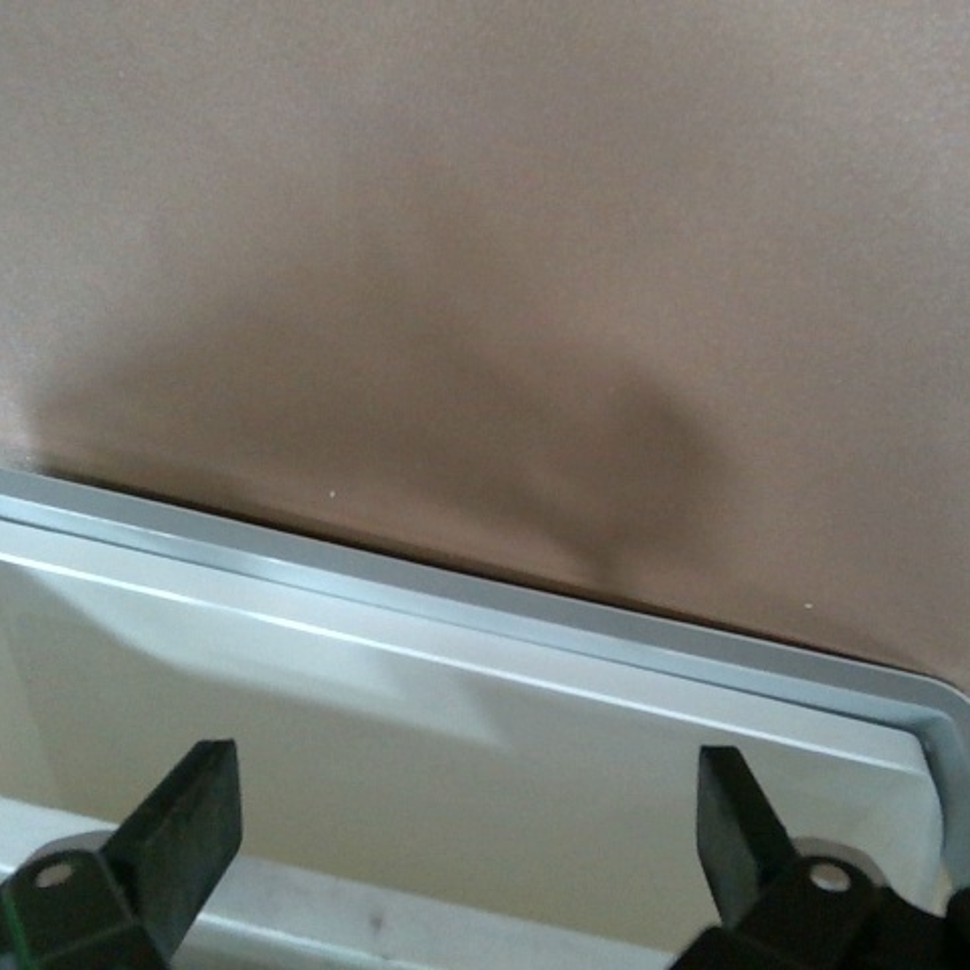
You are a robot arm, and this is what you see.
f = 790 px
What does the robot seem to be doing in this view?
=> The open gripper is positioned by a pale, grey-rimmed object, but the exact task isn't clear.
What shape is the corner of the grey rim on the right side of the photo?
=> The corner of the grey rim is rounded.
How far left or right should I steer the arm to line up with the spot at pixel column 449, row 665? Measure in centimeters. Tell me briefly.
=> Approximately 0.6 cm left.
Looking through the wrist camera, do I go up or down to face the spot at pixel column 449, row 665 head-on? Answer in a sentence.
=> Move the hand up.
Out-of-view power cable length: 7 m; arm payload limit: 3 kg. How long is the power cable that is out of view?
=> The power cable is 7 m long.
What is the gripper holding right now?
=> Nothing, it is empty.
